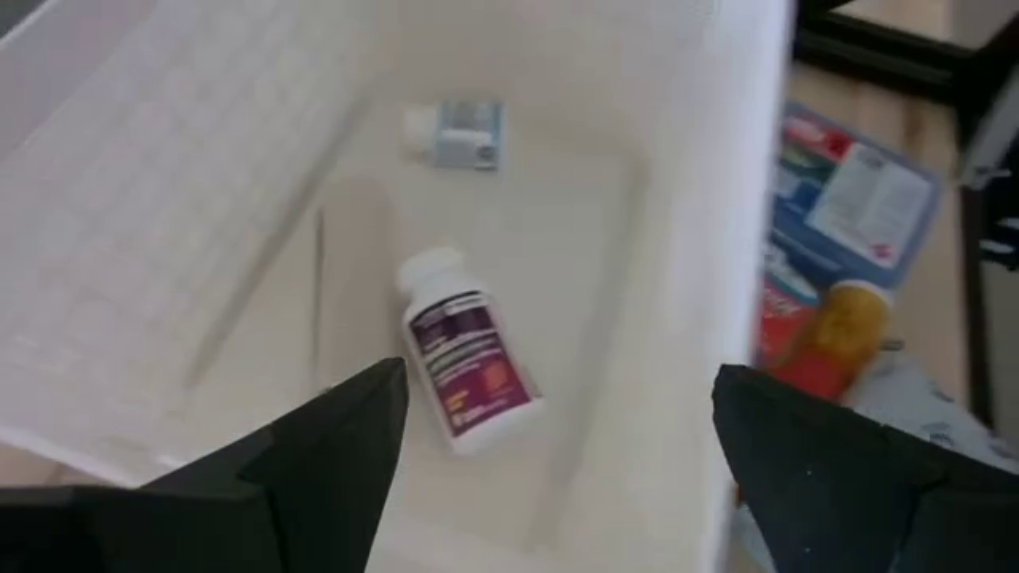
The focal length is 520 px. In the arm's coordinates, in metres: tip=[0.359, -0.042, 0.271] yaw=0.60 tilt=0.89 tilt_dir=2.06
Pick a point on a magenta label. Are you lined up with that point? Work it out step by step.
Magenta label: at (465, 350)
Going straight down, the gripper lands at: (479, 524)
Gap right in the image ≈ -0.017 m
Gap up in the image ≈ 0.085 m
Image right, in the arm's axes = (cos(yaw), sin(yaw)) = (cos(0.60), sin(0.60)) = (0.825, 0.565)
Image up, in the arm's axes = (-sin(yaw), cos(yaw)) = (-0.565, 0.825)
Move = gap right × image right + gap up × image up = -0.017 × (0.825, 0.565) + 0.085 × (-0.565, 0.825) = (-0.062, 0.061) m
Goal = tip + move = (0.359, -0.042) + (-0.062, 0.061) = (0.297, 0.019) m
Length of the move = √((-0.062)² + 0.061²) = 0.087 m
Lined up (within 0.02 m)? 0.087 ≥ 0.02, so no
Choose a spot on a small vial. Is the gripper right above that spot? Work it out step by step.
Small vial: at (454, 132)
Going straight down, the gripper lands at: (479, 524)
Gap right in the image ≈ -0.034 m
Gap up in the image ≈ 0.295 m
Image right, in the arm's axes = (cos(yaw), sin(yaw)) = (cos(0.60), sin(0.60)) = (0.825, 0.565)
Image up, in the arm's axes = (-sin(yaw), cos(yaw)) = (-0.565, 0.825)
Move = gap right × image right + gap up × image up = -0.034 × (0.825, 0.565) + 0.295 × (-0.565, 0.825) = (-0.195, 0.224) m
Goal = tip + move = (0.359, -0.042) + (-0.195, 0.224) = (0.164, 0.182) m
Length of the move = √((-0.195)² + 0.224²) = 0.297 m
Lined up (within 0.02 m)? 0.297 ≥ 0.02, so no
